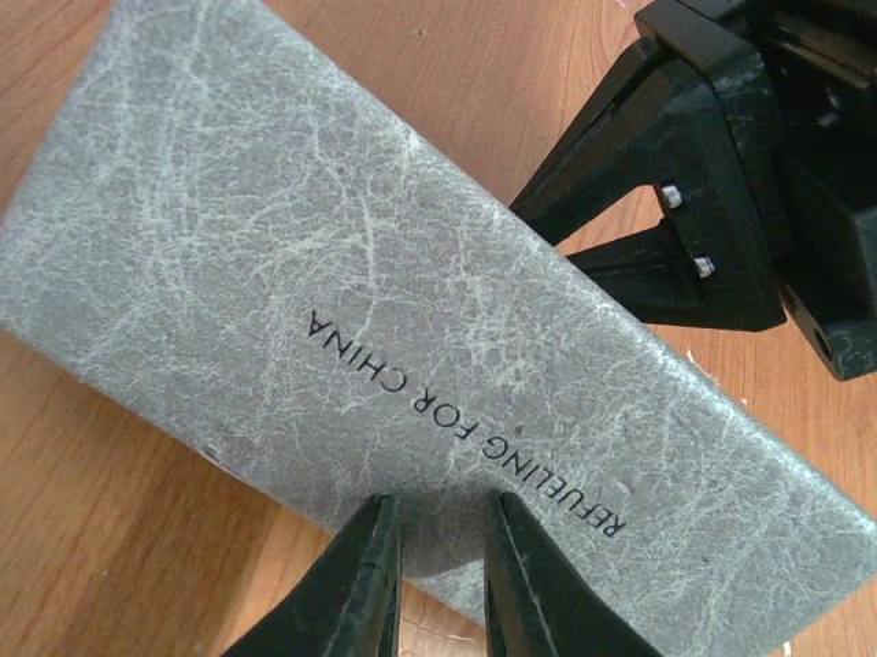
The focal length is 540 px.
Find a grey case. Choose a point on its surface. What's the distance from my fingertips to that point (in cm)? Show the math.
Where the fingertips would meet: at (441, 526), depth ≈ 9.5 cm
Grey case: at (241, 249), depth ≈ 7.7 cm
Forward = object depth - fingertip depth = 7.7 - 9.5 = -1.8 cm
Right of the fingertips ≈ -2.9 cm
Down from the fingertips ≈ -4.6 cm
Total distance = √(forward² + right² + down²) = √((-1.8)² + (-2.9)² + (-4.6)²) = 5.7 cm
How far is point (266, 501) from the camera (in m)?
0.121
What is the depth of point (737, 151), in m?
0.112
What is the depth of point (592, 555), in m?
0.099
